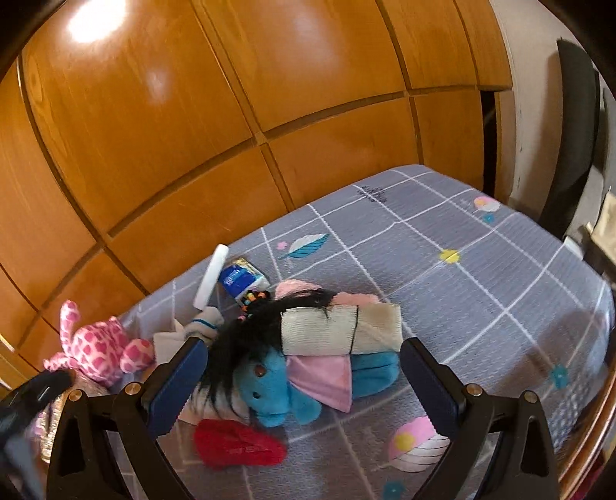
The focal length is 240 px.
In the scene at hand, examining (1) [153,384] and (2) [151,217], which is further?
(2) [151,217]

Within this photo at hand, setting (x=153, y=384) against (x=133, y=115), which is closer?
(x=153, y=384)

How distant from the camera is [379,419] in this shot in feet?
0.550

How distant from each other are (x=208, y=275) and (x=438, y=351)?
29.6cm

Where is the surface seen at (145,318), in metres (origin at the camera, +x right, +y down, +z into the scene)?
(-0.309, 0.100, 0.384)

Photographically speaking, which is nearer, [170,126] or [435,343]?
[435,343]

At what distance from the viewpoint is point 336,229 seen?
380mm

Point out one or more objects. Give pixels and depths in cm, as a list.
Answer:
- blue plush [270, 389]: 17.3 cm

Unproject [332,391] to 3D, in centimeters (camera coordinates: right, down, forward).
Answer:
(2.5, 10.2, 17.5)

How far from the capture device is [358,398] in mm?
189

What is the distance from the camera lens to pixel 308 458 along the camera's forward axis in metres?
0.159

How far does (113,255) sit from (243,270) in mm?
326

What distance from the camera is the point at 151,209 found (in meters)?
0.380

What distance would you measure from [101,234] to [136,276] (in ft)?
0.419

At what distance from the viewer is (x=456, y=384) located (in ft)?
0.204

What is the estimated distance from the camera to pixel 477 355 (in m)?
0.170

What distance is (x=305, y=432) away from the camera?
18.0 centimetres

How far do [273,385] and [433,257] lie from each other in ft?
0.797
